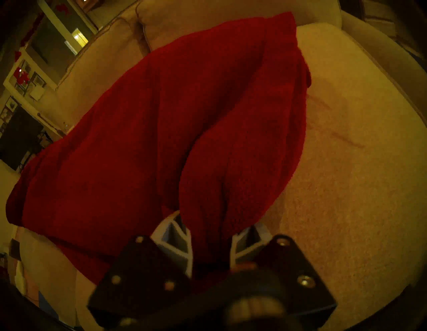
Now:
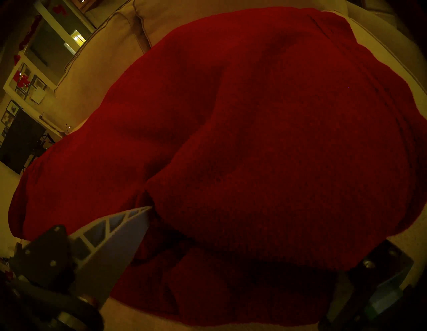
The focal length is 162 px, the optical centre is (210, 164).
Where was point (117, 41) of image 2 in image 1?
[118, 45]
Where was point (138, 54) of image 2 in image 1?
[139, 58]
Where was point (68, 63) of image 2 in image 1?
[70, 64]
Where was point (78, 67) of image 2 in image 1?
[80, 68]
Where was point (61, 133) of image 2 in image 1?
[58, 131]
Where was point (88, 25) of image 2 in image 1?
[90, 25]
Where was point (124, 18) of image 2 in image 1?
[127, 23]
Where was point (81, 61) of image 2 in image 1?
[83, 62]
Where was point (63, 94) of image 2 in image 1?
[64, 93]
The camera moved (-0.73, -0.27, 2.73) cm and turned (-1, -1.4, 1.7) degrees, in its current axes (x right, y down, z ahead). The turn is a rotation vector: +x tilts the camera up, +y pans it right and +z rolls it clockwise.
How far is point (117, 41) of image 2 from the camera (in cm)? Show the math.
In image 1: (118, 45)
Lens distortion: too large to triangulate
Depth ≈ 47.7 cm
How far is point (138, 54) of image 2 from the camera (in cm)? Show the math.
In image 1: (139, 58)
Lens distortion: too large to triangulate
Depth ≈ 50.8 cm
